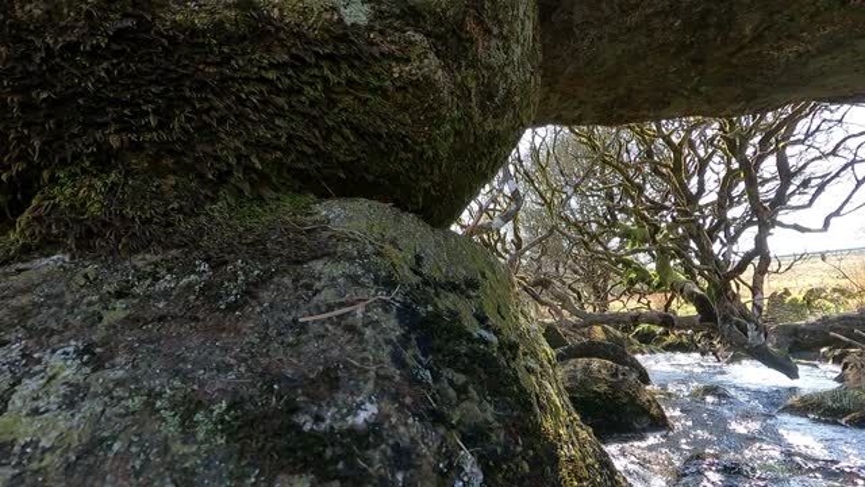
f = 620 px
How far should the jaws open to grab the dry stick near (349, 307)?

0.01 meters

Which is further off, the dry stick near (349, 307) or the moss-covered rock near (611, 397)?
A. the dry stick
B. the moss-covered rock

B

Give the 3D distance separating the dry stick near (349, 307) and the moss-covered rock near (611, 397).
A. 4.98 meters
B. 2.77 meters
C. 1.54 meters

B

